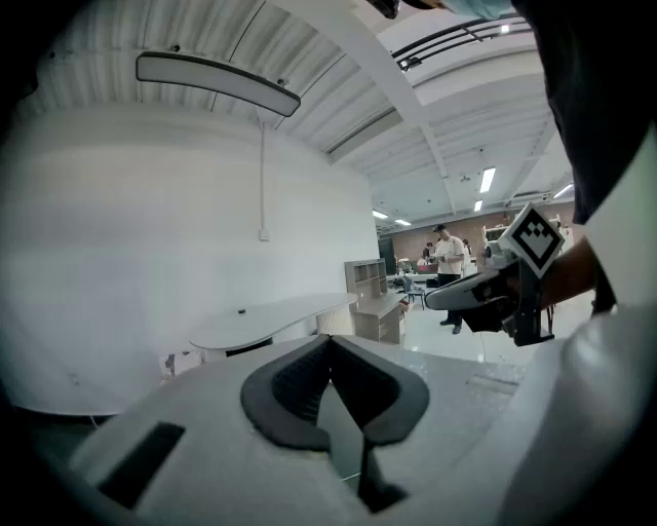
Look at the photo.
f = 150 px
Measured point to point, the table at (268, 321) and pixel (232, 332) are 19.9 cm apart.
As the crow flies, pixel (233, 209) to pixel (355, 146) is 166.4 cm.
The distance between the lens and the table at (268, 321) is 78.4 cm.
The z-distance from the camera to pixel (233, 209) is 108.2 cm.
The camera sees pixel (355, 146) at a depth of 172.0 cm.
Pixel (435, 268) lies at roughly 349.5 cm from the camera.
